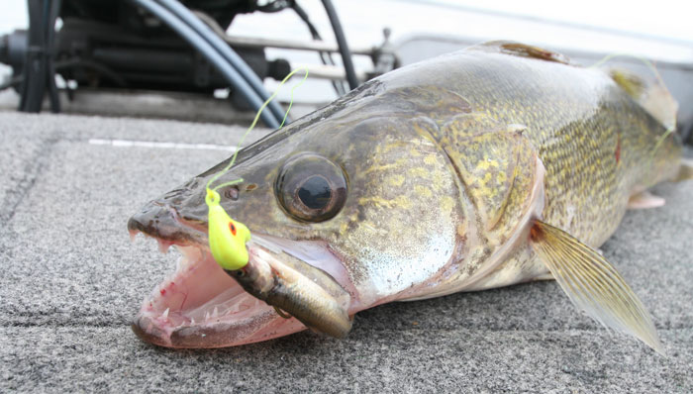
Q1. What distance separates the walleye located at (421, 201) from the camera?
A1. 38.2 centimetres or so.

